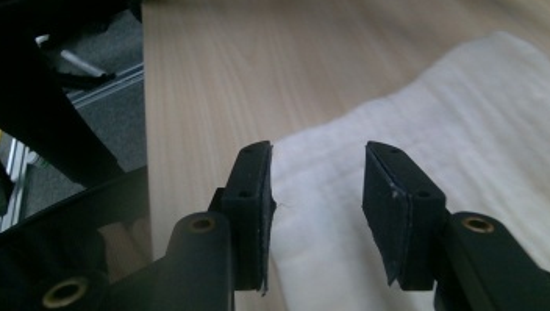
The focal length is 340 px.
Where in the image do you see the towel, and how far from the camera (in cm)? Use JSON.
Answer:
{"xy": [489, 117], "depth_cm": 14.5}

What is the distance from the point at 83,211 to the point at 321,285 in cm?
33.2

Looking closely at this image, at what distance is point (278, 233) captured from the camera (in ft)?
0.484

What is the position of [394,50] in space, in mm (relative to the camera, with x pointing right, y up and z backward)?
(64, 56, -178)

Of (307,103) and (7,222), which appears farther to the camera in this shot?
(7,222)

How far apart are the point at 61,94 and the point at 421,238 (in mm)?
369

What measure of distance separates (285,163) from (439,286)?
103 mm

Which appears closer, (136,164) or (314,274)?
(314,274)

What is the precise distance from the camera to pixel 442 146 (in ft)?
0.473

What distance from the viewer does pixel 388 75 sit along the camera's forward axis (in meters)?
0.171

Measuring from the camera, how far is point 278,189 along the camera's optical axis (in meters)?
0.158

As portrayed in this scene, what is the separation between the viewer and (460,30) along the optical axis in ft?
0.566

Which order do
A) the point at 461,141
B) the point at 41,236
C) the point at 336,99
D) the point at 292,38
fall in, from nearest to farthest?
the point at 461,141
the point at 336,99
the point at 292,38
the point at 41,236

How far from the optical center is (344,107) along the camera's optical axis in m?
0.169

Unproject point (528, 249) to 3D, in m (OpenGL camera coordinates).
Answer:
(0.090, -0.033, -0.117)

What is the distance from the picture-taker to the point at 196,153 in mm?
182

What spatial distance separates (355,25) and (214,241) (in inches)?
6.68

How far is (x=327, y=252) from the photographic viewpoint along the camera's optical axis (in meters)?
0.137
